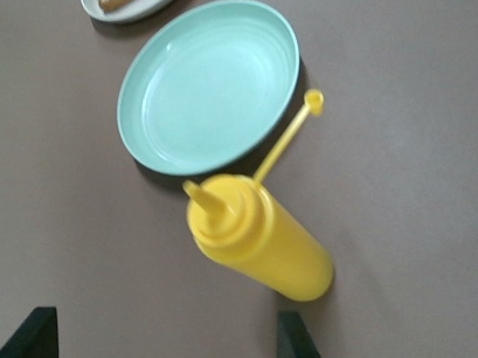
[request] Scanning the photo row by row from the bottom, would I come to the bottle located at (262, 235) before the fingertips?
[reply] No.
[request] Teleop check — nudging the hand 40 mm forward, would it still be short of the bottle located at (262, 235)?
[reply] yes
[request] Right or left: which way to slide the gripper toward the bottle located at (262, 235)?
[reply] With the gripper as reference, the bottle located at (262, 235) sits to the right.
